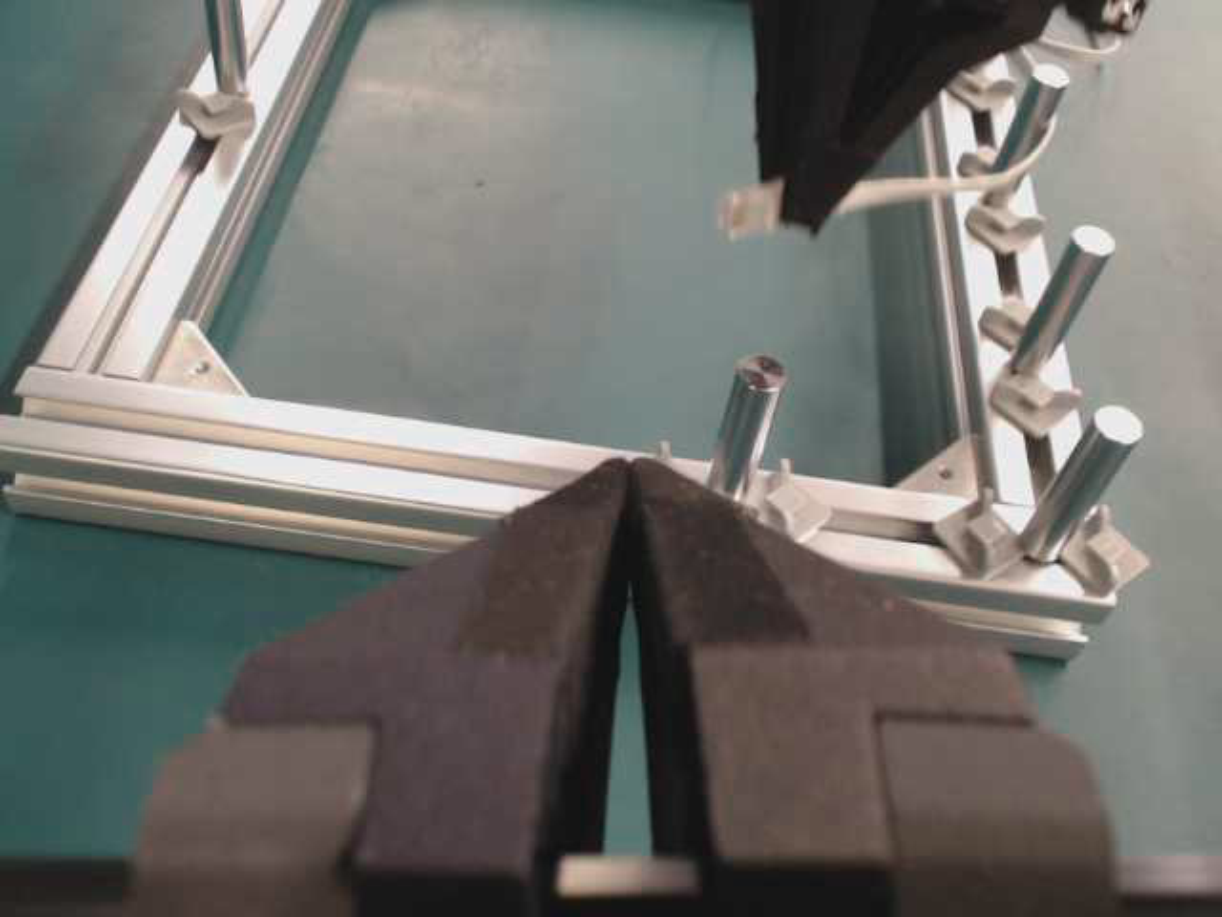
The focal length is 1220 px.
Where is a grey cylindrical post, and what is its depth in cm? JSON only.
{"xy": [1114, 430], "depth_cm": 29.2}
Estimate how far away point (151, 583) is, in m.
0.331
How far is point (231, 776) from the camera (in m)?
0.071
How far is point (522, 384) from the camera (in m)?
0.394
